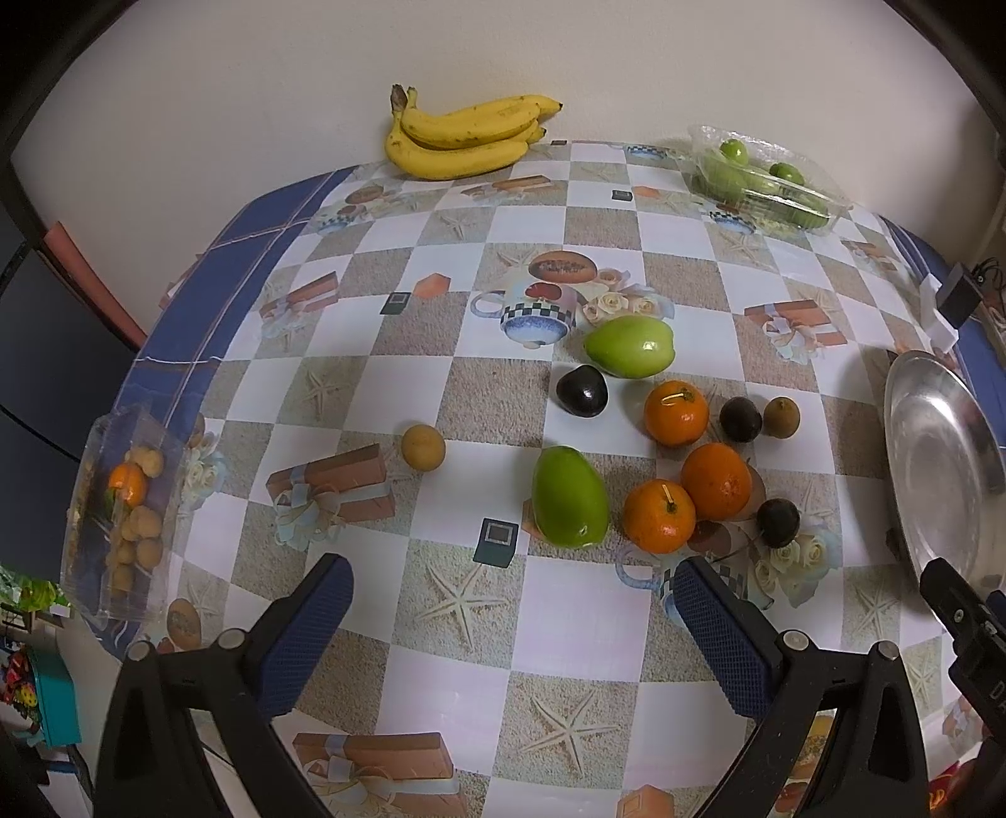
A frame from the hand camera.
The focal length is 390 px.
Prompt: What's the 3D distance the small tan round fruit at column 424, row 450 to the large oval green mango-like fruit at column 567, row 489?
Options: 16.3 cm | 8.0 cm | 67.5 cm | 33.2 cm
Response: 8.0 cm

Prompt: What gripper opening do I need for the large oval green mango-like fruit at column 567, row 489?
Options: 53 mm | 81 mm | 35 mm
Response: 35 mm

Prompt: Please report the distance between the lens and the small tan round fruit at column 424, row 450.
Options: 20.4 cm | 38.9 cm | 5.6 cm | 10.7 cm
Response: 20.4 cm

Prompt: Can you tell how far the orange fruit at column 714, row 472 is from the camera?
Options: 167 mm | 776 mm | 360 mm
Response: 167 mm

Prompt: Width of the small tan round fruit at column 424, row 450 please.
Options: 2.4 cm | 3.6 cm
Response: 2.4 cm

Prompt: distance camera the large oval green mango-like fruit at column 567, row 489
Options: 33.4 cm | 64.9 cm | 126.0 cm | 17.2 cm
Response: 17.2 cm

